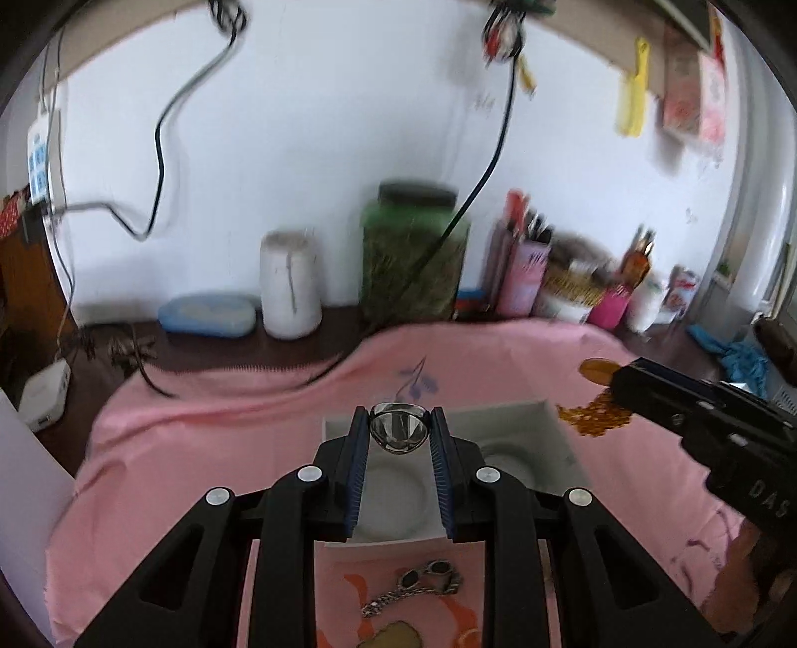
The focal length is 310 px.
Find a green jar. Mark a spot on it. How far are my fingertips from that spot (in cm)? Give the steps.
Where the fingertips would meet: at (399, 419), depth ~ 13.1 cm
Green jar: at (411, 215), depth ~ 28.8 cm
Forward = object depth - fingertip depth = 28.8 - 13.1 = 15.7 cm
Right of the fingertips ~ 1.2 cm
Down from the fingertips ~ -15.9 cm
Straight-line distance = sqrt(forward**2 + right**2 + down**2) = sqrt(15.7**2 + 1.2**2 + (-15.9)**2) = 22.4 cm
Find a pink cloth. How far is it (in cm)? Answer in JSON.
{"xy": [236, 430], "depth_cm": 23.3}
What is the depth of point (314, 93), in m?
0.245
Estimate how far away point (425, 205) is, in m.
0.281
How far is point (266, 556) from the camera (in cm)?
4.8
